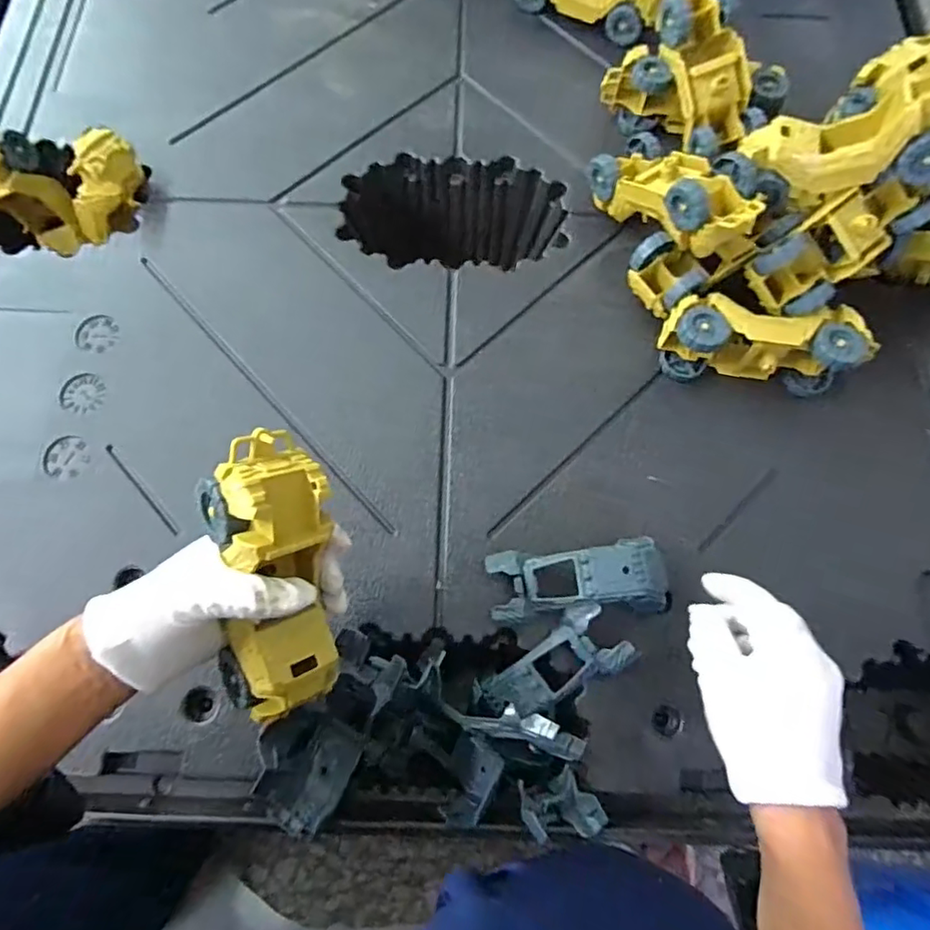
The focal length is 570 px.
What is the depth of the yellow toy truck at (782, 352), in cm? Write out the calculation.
Endpoints: (657, 335), (875, 355)
True span ≈ 19.2 cm
Apparent span = √((875 − 657)² + (355 − 335)²) = 219 px
Distance from the camera = focal length × true span / apparent span = 570 × 19.2 / 219 = 50.0 cm
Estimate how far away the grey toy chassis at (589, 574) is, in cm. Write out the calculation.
Endpoints: (490, 612), (671, 594)
True span ≈ 14.4 cm
Apparent span = √((671 − 490)² + (612 − 594)²) = 182 px
Distance from the camera = focal length × true span / apparent span = 570 × 14.4 / 182 = 45.1 cm
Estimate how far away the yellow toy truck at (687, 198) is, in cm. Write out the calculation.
Endpoints: (591, 160), (753, 234)
True span ≈ 15.8 cm
Apparent span = √((753 − 591)² + (234 − 160)²) = 178 px
Distance from the camera = focal length × true span / apparent span = 570 × 15.8 / 178 = 50.6 cm
